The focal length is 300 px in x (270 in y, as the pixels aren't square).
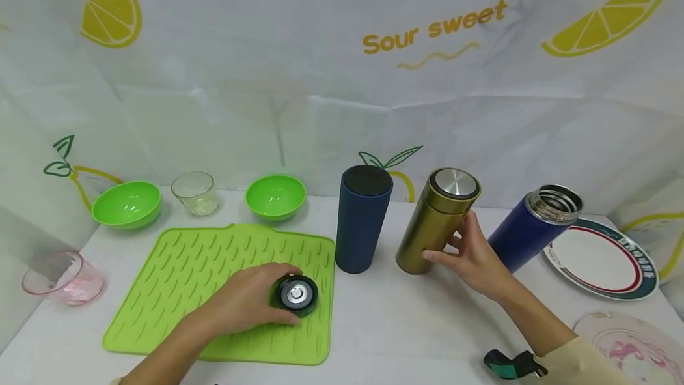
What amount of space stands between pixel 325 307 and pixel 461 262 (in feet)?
0.708

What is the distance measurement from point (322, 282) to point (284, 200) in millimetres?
193

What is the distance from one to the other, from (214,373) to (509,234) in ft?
1.509

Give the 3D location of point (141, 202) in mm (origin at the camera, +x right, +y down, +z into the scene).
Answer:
(-373, 20, 554)

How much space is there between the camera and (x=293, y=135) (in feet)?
1.726

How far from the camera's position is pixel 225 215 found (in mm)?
586

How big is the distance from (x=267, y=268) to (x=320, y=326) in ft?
0.421

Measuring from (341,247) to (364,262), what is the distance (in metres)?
0.052

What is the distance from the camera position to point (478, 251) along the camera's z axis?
0.417m

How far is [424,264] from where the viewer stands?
49.9cm

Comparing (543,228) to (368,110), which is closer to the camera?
(543,228)

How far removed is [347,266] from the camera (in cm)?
49.9

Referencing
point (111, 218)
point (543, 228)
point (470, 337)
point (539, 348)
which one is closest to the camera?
point (539, 348)

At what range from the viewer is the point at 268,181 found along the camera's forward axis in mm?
577

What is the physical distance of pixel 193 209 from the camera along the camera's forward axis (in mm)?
574

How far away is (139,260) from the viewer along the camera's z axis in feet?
1.665

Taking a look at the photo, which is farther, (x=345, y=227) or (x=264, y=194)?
(x=264, y=194)

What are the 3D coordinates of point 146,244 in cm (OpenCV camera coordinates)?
(-35.0, 10.4, 53.2)

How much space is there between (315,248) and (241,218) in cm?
16.1

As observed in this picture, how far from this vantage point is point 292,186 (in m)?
0.585

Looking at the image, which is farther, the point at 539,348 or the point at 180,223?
the point at 180,223

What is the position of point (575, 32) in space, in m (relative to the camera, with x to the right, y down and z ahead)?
(0.298, -0.226, 0.403)

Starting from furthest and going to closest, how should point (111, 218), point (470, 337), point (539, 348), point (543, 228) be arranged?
point (111, 218), point (470, 337), point (543, 228), point (539, 348)
